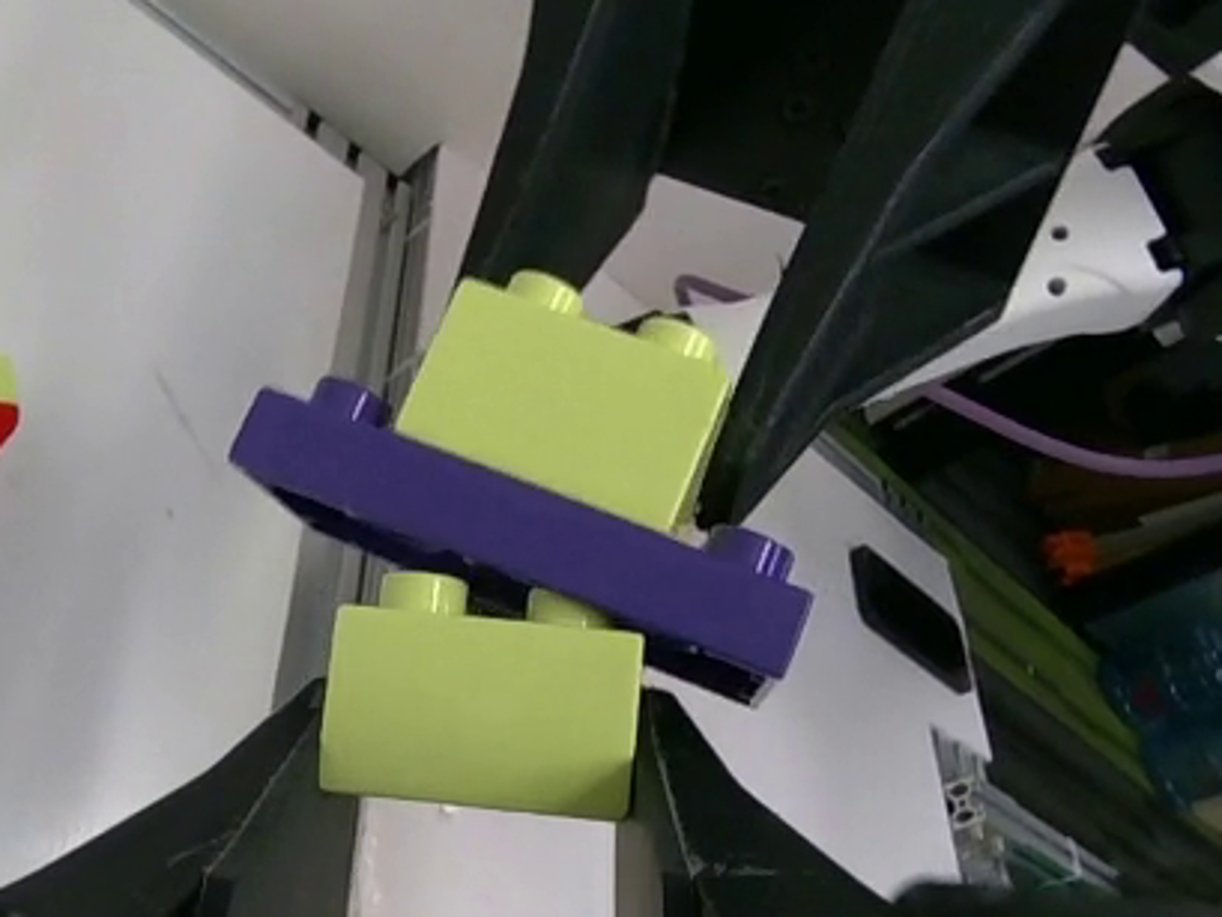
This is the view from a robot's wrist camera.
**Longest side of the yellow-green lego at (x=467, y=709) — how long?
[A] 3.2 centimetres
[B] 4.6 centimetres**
A

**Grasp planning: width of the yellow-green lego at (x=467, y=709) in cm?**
1.9 centimetres

